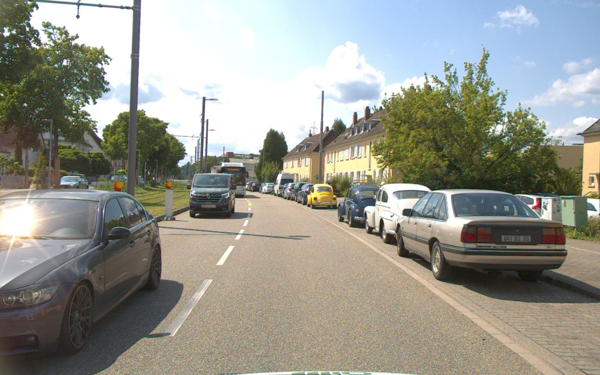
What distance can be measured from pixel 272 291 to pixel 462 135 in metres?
28.2

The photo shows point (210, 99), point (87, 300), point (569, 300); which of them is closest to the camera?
point (87, 300)

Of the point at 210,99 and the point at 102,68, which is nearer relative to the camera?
the point at 102,68

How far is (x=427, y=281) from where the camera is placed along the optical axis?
8.17 meters

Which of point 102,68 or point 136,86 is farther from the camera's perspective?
point 102,68

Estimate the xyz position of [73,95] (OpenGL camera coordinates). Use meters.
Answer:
(-16.44, 6.02, -35.80)

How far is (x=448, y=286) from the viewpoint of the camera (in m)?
7.65

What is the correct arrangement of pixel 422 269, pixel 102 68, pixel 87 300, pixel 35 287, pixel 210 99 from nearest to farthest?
pixel 35 287 → pixel 87 300 → pixel 422 269 → pixel 102 68 → pixel 210 99

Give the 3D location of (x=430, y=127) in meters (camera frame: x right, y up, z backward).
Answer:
(9.38, 4.04, -37.65)

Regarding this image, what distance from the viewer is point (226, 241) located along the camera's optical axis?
13645 millimetres

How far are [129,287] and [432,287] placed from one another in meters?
4.32

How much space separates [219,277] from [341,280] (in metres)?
2.02

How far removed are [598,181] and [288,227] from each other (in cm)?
3440

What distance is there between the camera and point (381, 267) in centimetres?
942

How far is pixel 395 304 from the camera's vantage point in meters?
6.64

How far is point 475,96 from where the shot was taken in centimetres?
3679

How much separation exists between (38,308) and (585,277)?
25.7 ft

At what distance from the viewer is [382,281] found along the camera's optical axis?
8079 mm

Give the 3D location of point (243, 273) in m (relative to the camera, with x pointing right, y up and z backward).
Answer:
(-1.05, -1.46, -8.62)

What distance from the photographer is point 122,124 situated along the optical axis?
68.8 meters

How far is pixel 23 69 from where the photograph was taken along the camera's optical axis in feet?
79.7

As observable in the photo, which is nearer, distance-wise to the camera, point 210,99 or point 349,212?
point 349,212

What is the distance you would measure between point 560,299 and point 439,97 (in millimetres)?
27447
